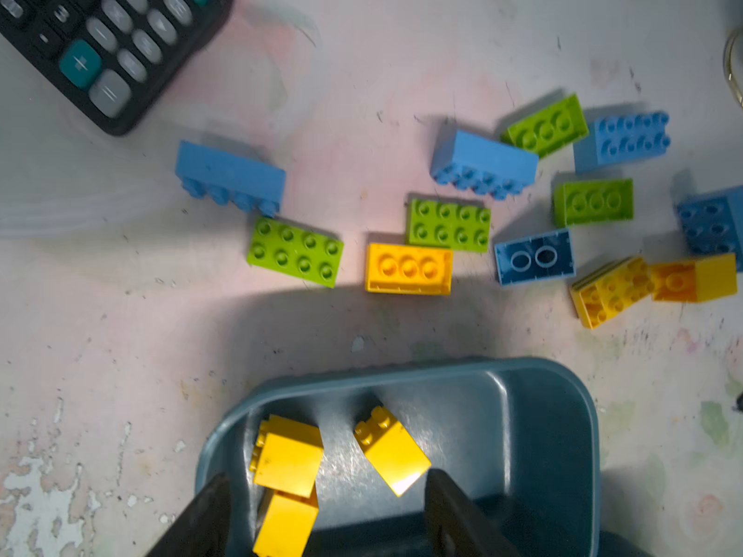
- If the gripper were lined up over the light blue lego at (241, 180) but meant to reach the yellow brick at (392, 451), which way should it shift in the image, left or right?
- right
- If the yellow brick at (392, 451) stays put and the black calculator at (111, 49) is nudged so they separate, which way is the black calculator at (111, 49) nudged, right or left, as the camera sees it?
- left
